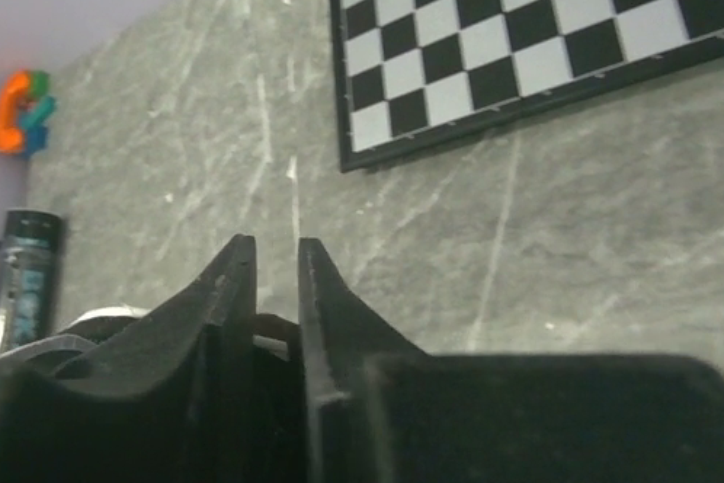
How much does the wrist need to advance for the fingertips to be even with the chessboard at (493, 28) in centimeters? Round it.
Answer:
About 31 cm
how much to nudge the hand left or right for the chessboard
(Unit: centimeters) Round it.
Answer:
15 cm to the right
